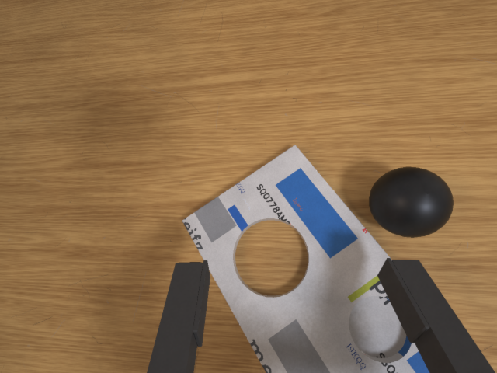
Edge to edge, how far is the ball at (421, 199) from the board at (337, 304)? roughly 8 millimetres
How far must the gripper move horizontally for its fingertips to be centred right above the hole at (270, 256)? roughly 16 millimetres
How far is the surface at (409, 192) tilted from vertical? roughly 67 deg
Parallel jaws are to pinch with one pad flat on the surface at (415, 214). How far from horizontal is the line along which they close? roughly 54 deg
